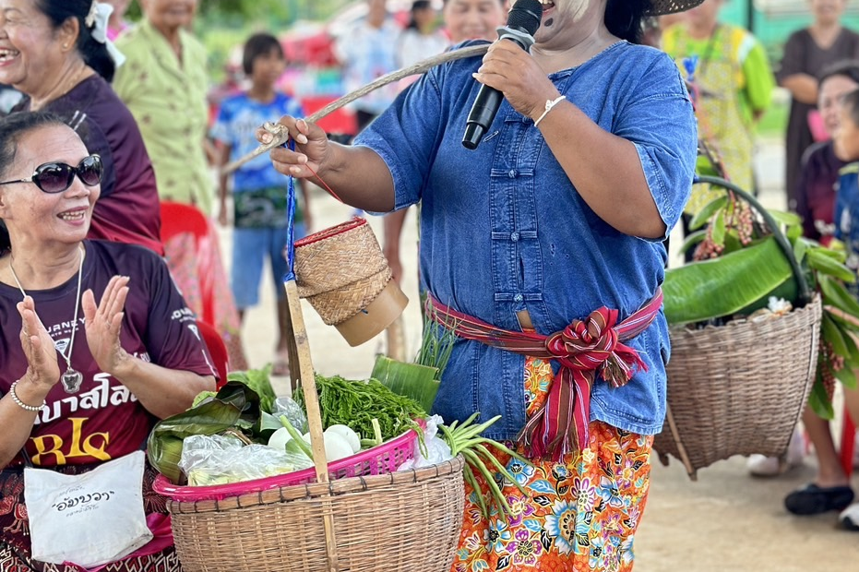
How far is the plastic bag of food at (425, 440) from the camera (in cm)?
275.2
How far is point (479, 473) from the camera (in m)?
2.873
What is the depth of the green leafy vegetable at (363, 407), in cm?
277.1
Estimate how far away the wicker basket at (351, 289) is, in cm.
274.8
